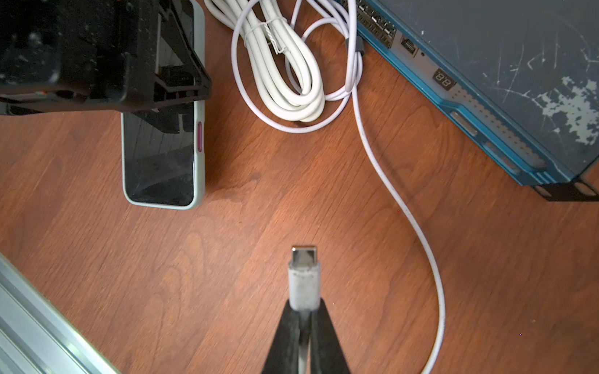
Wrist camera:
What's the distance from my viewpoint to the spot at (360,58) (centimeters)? Estimated at 20.2 centimeters.
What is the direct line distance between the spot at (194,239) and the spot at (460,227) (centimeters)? Just about 23.0 centimeters.
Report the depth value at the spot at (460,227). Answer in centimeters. The spot at (460,227) sits about 19.3 centimeters away.
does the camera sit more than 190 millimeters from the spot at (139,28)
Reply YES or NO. NO
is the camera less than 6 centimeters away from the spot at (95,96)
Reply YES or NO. NO
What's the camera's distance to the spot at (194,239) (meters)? I'd say 0.230 meters.
